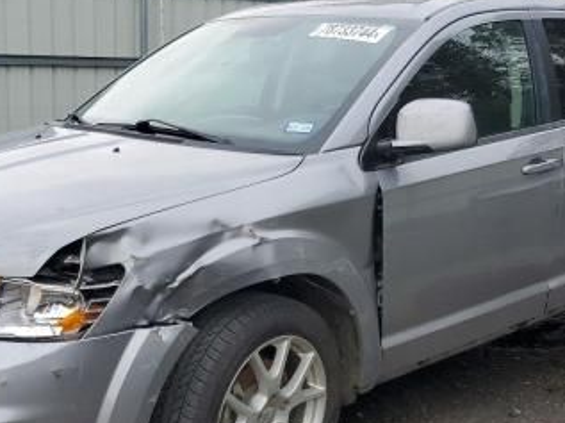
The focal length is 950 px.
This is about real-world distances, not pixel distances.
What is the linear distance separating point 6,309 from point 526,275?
2407 millimetres

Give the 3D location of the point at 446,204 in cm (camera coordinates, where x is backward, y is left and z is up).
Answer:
(-371, -64, 3)

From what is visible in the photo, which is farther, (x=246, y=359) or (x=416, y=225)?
(x=416, y=225)

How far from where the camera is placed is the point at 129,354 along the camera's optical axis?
270 cm

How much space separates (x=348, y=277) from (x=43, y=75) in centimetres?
845

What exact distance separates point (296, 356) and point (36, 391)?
0.99 m

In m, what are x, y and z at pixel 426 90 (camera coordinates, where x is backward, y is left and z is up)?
(-3.76, -0.56, 0.47)

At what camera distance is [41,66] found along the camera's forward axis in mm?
10980

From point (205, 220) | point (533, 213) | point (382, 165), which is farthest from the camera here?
point (533, 213)

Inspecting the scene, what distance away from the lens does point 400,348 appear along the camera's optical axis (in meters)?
3.63

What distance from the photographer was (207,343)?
2899mm

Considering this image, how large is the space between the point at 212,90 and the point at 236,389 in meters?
1.47

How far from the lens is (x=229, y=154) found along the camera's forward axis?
3.39 m

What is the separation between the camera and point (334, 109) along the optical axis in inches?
141

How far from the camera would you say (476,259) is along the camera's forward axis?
12.8ft

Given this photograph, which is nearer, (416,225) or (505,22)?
(416,225)

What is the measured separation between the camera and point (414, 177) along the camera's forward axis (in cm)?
360

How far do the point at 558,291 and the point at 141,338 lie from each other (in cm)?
239

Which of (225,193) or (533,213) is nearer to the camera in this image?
(225,193)

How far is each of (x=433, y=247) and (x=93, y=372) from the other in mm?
1557

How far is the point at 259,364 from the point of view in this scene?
307 cm

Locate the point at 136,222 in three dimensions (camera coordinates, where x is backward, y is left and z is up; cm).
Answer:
(-280, 43, -3)

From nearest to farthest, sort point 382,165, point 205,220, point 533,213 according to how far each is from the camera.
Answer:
point 205,220
point 382,165
point 533,213
